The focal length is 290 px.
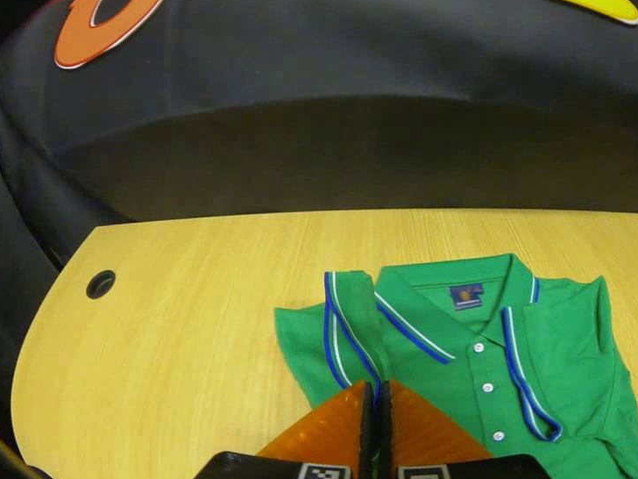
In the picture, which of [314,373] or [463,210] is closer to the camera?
[314,373]

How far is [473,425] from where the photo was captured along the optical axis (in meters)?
0.136

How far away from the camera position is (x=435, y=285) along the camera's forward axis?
23.9cm

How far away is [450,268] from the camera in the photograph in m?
0.249

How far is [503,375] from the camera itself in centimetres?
16.0

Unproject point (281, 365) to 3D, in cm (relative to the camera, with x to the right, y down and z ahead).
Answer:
(-3.8, 12.4, 22.4)

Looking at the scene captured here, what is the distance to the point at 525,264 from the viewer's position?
249mm

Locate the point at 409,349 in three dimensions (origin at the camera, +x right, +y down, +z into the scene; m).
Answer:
(0.069, 0.101, 0.200)

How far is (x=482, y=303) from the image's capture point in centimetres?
21.4

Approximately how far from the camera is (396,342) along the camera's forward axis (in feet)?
0.679

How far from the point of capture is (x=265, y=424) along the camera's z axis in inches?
7.25

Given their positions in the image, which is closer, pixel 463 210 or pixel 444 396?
pixel 444 396

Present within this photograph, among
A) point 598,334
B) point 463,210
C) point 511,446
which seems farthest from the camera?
point 463,210

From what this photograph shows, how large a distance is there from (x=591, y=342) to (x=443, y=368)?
16.2 cm

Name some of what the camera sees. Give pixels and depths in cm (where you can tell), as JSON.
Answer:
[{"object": "tabletop", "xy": [171, 352]}, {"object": "green polo shirt", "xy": [521, 387], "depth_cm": 14.5}]

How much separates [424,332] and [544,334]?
11.1cm

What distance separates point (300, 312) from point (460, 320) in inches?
5.53

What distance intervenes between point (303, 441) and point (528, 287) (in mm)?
245
